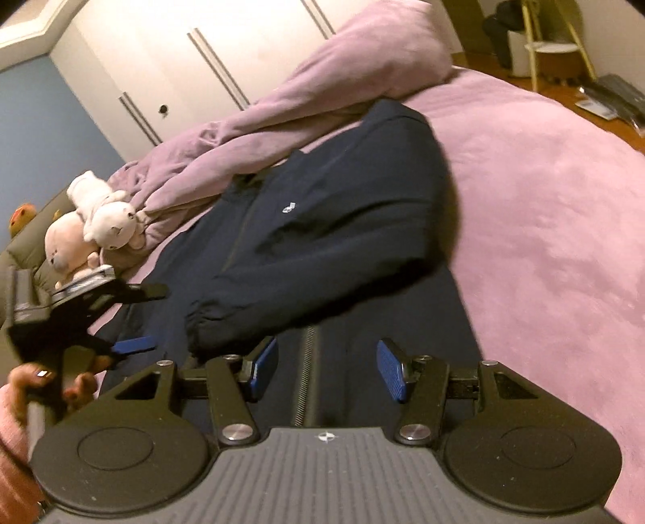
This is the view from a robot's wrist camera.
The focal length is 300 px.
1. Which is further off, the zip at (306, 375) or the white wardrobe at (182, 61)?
The white wardrobe is the more distant one.
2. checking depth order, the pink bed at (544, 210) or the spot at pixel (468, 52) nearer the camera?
The pink bed at (544, 210) is in front.
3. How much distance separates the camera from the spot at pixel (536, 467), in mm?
That's 38 millimeters.
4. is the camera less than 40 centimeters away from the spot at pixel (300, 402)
Yes.
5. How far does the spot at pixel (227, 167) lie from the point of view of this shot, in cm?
71.5 centimeters or so.
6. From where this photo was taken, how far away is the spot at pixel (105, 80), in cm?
158.6 centimeters from the camera.
